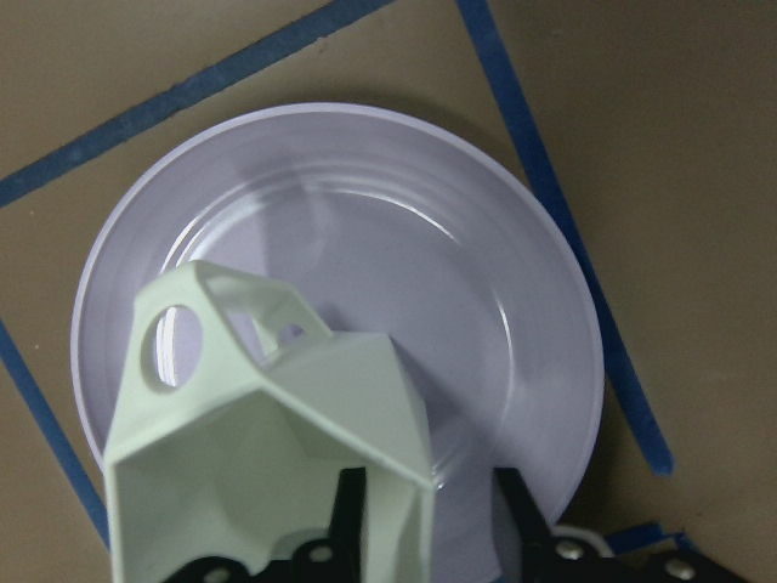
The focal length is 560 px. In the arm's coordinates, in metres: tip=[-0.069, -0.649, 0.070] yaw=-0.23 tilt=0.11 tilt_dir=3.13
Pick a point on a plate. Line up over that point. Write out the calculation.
Plate: at (406, 236)
Where the gripper would land: (435, 495)
Error right in the picture ~ -0.013 m
Error up in the picture ~ 0.072 m
Picture right, in the arm's axes = (cos(yaw), sin(yaw)) = (cos(-0.23), sin(-0.23)) = (0.974, -0.228)
Picture up, in the arm's axes = (-sin(yaw), cos(yaw)) = (0.228, 0.974)
Move = error right * picture right + error up * picture up = -0.013 * (0.974, -0.228) + 0.072 * (0.228, 0.974) = (0.004, 0.073) m
Goal = tip + move = (-0.069, -0.649) + (0.004, 0.073) = (-0.065, -0.576) m
Length of the move = sqrt(0.004**2 + 0.073**2) = 0.073 m
Lined up already (within 0.02 m)? 0.073 >= 0.02, so no
